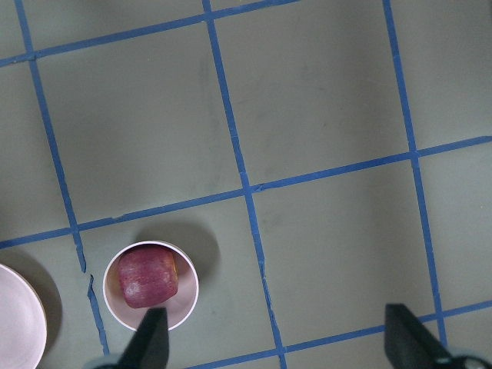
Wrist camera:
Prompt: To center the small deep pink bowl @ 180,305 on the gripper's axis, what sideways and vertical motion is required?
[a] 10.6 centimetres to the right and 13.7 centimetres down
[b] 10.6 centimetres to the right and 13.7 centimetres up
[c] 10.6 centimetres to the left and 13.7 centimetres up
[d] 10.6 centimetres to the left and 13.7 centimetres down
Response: [d]

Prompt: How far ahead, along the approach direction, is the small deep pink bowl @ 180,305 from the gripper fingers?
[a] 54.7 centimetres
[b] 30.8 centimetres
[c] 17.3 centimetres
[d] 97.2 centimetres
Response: [b]

